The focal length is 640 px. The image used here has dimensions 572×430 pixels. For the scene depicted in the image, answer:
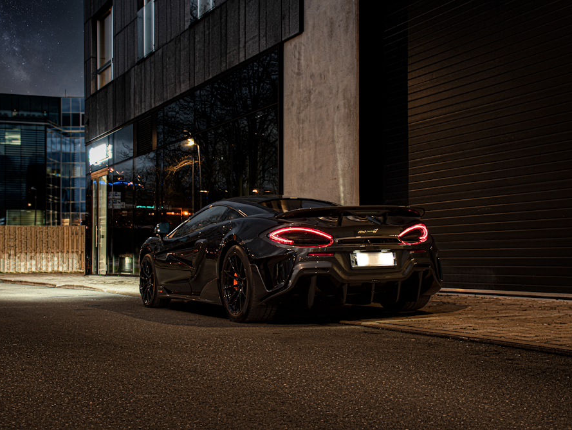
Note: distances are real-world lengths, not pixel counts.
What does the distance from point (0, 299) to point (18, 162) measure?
56.5 m

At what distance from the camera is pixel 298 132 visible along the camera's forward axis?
1293 cm

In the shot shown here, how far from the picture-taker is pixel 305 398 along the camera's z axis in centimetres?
346

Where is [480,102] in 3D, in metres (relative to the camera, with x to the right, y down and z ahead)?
(2.95, -1.70, 9.77)

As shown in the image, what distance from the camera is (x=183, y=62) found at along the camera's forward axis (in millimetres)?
17573

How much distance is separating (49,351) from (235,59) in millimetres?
11224

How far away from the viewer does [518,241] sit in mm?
9087

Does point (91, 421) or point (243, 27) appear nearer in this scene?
point (91, 421)

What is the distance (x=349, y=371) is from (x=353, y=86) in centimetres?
815

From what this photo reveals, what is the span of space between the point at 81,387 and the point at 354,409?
1.64 meters

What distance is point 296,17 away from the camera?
1296 cm

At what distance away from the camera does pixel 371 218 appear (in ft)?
21.1

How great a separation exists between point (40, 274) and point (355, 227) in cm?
1964

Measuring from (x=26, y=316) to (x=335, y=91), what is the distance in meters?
6.85

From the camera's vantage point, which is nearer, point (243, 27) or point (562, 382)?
point (562, 382)

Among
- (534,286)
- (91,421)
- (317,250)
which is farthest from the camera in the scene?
(534,286)

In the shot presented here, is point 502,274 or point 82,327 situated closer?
point 82,327

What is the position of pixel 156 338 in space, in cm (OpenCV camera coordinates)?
(-115, 109, 568)

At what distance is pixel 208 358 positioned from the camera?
4637 mm

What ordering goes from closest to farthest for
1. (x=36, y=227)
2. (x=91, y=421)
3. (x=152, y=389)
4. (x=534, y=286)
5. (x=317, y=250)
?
(x=91, y=421)
(x=152, y=389)
(x=317, y=250)
(x=534, y=286)
(x=36, y=227)

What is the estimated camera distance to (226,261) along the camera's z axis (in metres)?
6.78

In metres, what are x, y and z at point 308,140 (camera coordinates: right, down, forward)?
(0.44, -1.45, 12.61)

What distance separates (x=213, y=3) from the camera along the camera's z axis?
1630cm
